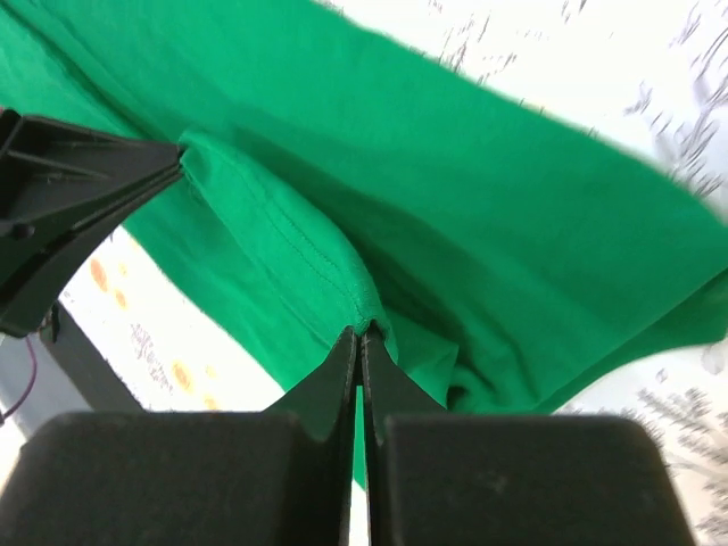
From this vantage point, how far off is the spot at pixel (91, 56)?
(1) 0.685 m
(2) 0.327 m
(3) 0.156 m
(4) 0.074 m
2
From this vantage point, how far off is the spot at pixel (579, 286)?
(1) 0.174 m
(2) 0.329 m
1
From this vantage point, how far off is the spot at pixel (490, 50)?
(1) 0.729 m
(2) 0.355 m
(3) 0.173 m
3
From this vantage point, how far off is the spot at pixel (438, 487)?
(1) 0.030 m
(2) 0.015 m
1
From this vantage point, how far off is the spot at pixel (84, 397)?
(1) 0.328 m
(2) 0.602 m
2
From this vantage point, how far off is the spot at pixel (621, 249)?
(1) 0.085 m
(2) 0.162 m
2
